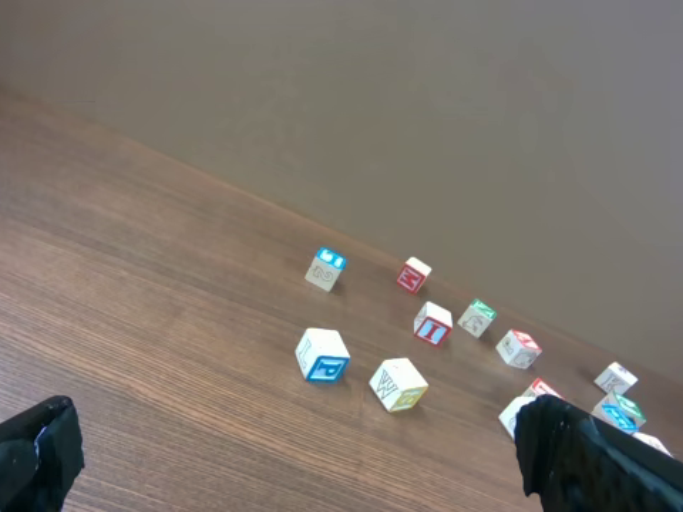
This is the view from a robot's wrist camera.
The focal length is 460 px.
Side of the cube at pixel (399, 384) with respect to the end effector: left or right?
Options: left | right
right
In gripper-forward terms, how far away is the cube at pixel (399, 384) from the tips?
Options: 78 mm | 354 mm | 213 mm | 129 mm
213 mm
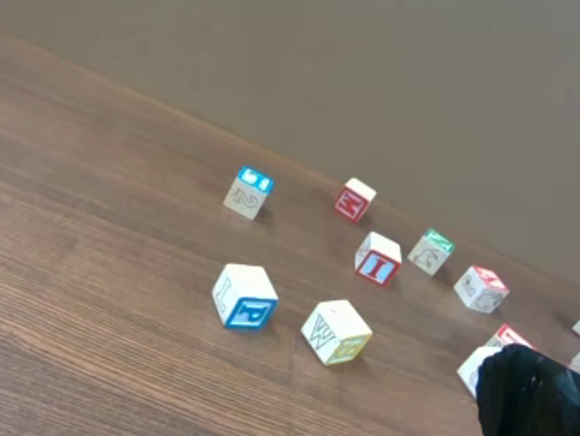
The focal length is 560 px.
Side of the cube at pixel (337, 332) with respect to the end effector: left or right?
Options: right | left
right
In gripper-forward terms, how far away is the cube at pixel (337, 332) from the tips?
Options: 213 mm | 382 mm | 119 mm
213 mm
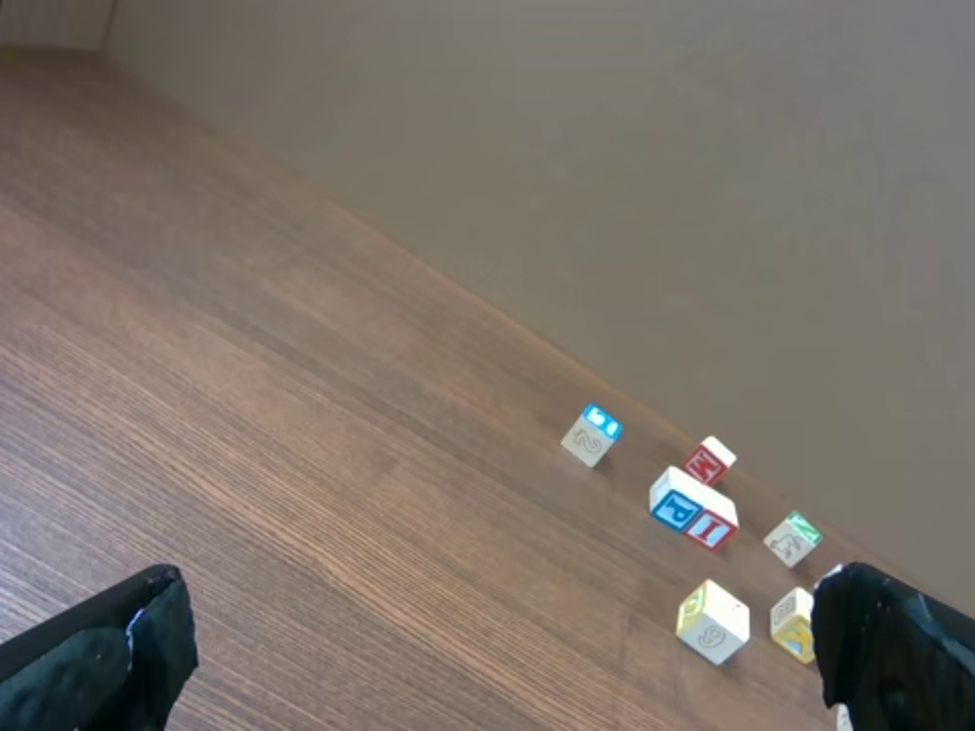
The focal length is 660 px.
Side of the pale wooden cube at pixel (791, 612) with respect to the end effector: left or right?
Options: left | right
right
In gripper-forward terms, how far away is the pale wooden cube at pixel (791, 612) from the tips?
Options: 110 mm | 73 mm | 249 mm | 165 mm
249 mm
